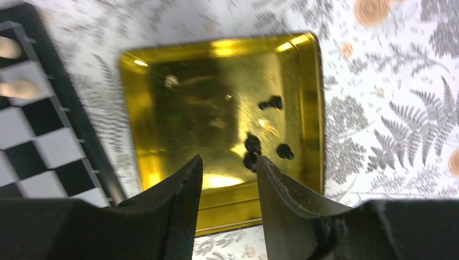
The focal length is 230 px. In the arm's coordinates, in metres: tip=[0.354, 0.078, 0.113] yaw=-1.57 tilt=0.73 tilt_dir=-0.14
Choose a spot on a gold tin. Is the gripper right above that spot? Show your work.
Gold tin: at (198, 85)
Spot straight below the gripper: (219, 134)
Error right in the picture ≈ -0.020 m
Error up in the picture ≈ 0.051 m
Picture right, in the arm's axes = (cos(yaw), sin(yaw)) = (cos(-1.57), sin(-1.57)) = (0.001, -1.000)
Picture up, in the arm's axes = (-sin(yaw), cos(yaw)) = (1.000, 0.001)
Move = error right × picture right + error up × picture up = -0.020 × (0.001, -1.000) + 0.051 × (1.000, 0.001) = (0.051, 0.020) m
Target = tip + move = (0.354, 0.078) + (0.051, 0.020) = (0.405, 0.098) m
Distance to move = √(0.051² + 0.020²) = 0.055 m
Lined up (within 0.02 m)? 0.055 ≥ 0.02, so no
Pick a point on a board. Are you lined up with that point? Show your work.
Board: at (56, 166)
Spot straight below the gripper: (219, 134)
Error right in the picture ≈ -0.157 m
Error up in the picture ≈ -0.025 m
Picture right, in the arm's axes = (cos(yaw), sin(yaw)) = (cos(-1.57), sin(-1.57)) = (0.001, -1.000)
Picture up, in the arm's axes = (-sin(yaw), cos(yaw)) = (1.000, 0.001)
Move = error right × picture right + error up × picture up = -0.157 × (0.001, -1.000) + (-0.025) × (1.000, 0.001) = (-0.025, 0.157) m
Target = tip + move = (0.354, 0.078) + (-0.025, 0.157) = (0.329, 0.235) m
Distance to move = √((-0.025)² + 0.157²) = 0.159 m
Lined up (within 0.02 m)? 0.159 ≥ 0.02, so no
